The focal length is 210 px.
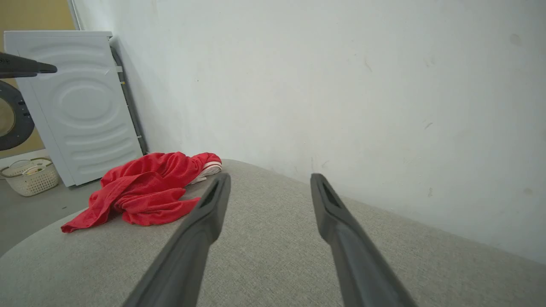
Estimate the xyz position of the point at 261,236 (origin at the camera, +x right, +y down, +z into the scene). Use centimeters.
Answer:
(-1.2, 11.3, 27.9)

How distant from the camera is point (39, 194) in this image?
1262mm

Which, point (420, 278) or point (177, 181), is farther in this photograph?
point (177, 181)

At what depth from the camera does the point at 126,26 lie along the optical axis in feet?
3.704

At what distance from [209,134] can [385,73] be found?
698mm

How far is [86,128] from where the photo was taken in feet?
4.133

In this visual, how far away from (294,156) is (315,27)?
1.046 feet

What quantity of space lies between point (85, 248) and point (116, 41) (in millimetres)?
1512

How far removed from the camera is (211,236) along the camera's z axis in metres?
0.082

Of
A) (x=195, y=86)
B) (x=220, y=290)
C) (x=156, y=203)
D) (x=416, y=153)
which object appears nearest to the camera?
(x=220, y=290)

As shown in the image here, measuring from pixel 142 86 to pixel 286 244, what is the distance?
4.494 ft

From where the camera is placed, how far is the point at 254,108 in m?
0.647

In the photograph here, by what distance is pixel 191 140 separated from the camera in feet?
3.373

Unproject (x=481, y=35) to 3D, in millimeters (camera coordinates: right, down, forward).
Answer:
(291, -161, 274)

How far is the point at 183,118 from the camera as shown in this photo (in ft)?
3.321

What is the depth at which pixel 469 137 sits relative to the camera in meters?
0.320

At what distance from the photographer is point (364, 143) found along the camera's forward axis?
1.457 ft

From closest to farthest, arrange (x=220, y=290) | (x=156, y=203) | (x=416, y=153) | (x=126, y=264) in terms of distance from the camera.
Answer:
(x=220, y=290) → (x=126, y=264) → (x=156, y=203) → (x=416, y=153)

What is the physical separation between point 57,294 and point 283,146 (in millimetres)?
513

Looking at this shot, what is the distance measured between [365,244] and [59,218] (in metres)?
1.460

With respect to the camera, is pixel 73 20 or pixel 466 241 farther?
pixel 73 20

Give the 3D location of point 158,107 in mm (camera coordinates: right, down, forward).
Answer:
(-632, -252, 1186)

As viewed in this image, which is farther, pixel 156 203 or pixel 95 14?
pixel 95 14
